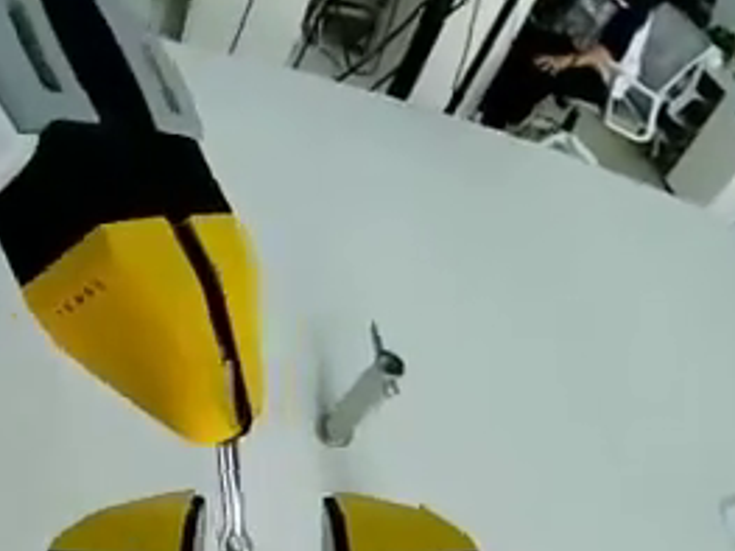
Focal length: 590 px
Question: I'm trying to figure out if point column 526, row 191 or point column 345, row 20 is closer to the camera. Which?
Options: point column 526, row 191 | point column 345, row 20
Answer: point column 526, row 191

Question: How do point column 272, row 342 and point column 423, row 309 compare, which is closer to the camera?
Options: point column 423, row 309 | point column 272, row 342
Answer: point column 272, row 342

Question: point column 599, row 406 further than 500 millimetres from cam
Options: No | Yes
Answer: No

Question: What's the 3D distance point column 345, row 20 to point column 507, row 6?
Options: 718 millimetres | 1123 millimetres | 459 millimetres | 294 millimetres
Answer: 1123 millimetres

Question: hey which is further back, point column 294, row 429 or point column 507, row 6
Options: point column 294, row 429 | point column 507, row 6
Answer: point column 507, row 6

